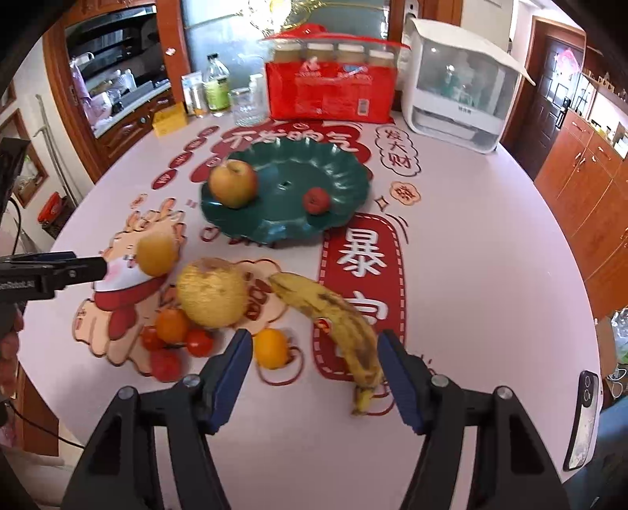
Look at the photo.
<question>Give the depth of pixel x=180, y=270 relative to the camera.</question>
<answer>10.3 in</answer>
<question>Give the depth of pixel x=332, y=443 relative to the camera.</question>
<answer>6.6 in</answer>
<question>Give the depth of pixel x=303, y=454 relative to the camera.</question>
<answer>6.3 in</answer>
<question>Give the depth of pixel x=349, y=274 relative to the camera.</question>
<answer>10.1 in</answer>
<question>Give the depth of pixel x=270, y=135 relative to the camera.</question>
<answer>17.4 in</answer>
